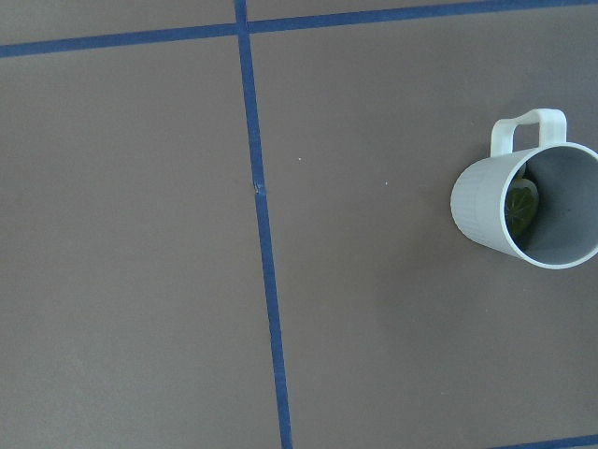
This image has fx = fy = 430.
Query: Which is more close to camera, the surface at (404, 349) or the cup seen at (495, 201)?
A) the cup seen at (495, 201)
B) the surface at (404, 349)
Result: A
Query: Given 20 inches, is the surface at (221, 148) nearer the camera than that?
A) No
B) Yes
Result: B
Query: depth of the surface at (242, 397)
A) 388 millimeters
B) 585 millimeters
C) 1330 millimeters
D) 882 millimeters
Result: A
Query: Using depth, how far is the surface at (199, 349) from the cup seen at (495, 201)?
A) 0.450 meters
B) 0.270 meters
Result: B
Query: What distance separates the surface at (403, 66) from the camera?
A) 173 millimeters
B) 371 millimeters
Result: B
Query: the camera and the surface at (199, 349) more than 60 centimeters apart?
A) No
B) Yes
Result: A
